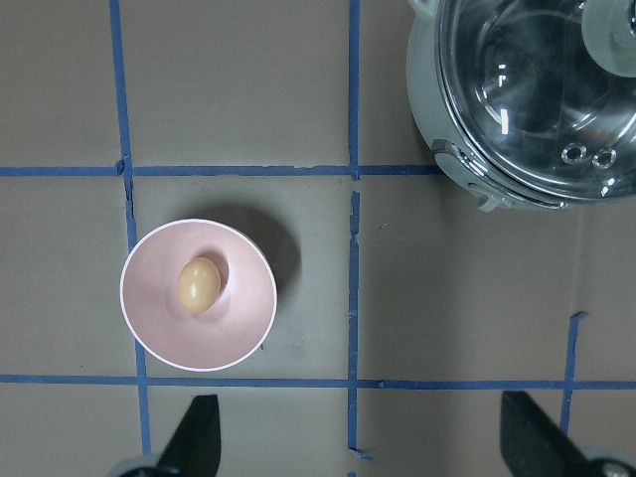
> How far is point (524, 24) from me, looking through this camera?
Approx. 40.7 cm
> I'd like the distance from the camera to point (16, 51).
Approx. 46.8 cm
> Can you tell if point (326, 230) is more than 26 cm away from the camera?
Yes
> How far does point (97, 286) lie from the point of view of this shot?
Approx. 51.1 cm
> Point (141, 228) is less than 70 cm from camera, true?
Yes
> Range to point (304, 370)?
Approx. 52.0 cm
